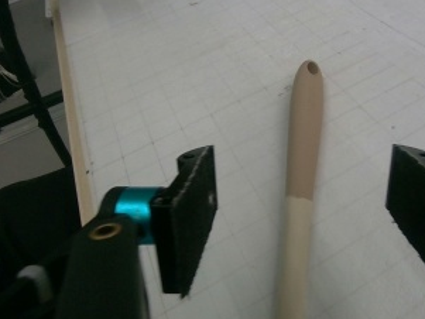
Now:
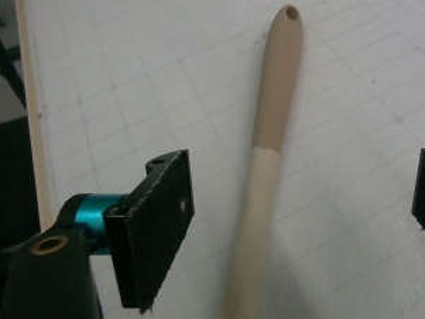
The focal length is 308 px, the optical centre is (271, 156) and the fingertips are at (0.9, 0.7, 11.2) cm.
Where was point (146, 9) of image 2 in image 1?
[177, 68]
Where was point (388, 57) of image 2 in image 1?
[405, 102]
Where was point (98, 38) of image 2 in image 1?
[136, 97]
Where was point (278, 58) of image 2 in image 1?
[303, 110]
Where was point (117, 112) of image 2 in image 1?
[157, 166]
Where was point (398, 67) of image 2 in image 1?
[415, 111]
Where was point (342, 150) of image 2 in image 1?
[370, 194]
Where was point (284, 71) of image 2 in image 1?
[310, 121]
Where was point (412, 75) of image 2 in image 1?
out of view
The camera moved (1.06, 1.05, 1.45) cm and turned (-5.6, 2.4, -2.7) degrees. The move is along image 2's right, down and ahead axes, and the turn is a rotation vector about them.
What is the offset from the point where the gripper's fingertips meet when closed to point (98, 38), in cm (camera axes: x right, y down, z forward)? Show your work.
In image 1: (136, 97)
Lens distortion: small, but the shift is too small to rely on once the turn is undone
Estimated depth ≈ 23.5 cm
Right of the camera = (x - centre x) · depth / focal length = (98 - 271) · 23.5 / 308 = -13.2 cm
Down from the camera = (y - centre y) · depth / focal length = (38 - 156) · 23.5 / 308 = -9.0 cm
Offset = (right, down, depth) - fingertips = (-13.2, -9.0, 23.5) - (0.9, 0.7, 11.2) = (-14.1, -9.7, 12.3) cm
If I closed now, would that point be between the fingertips? no
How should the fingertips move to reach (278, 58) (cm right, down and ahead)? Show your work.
In image 1: (303, 110)
Lens distortion: small
With the camera's turn undone = (303, 110) rotated by (5.6, -2.4, 2.7) degrees = (293, 80)
Disparity in y = 80 - 58 = 22 px
Pixels from centre = 80 - 156 = -76 px
Depth = (focal length · move down - pixels from centre · move ahead) / disparity = (308 · 1.05 - (-76) · 1.45) / 22 = (323.4 - (-110.2)) / 22 = 433.6 / 22 = 19.7 cm
Right of the camera = (x - centre x) · depth / focal length = (278 - 271) · 19.7 / 308 = 0.4 cm
Down from the camera = (y - centre y) · depth / focal length = (58 - 156) · 19.7 / 308 = -6.3 cm
Offset = (right, down, depth) - fingertips = (0.4, -6.3, 19.7) - (0.9, 0.7, 11.2) = (-0.5, -7.0, 8.5) cm
If I closed now, would that point be between the fingertips? no
